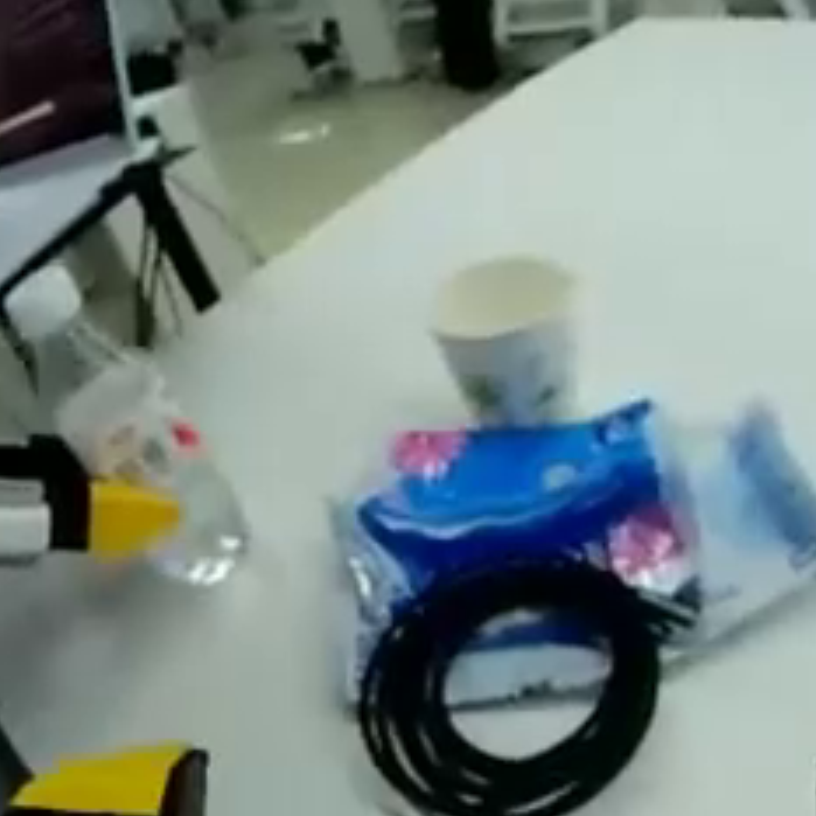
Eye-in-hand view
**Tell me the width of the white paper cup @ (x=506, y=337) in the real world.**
My estimate is 62 mm.

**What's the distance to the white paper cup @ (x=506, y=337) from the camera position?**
Its depth is about 325 mm.

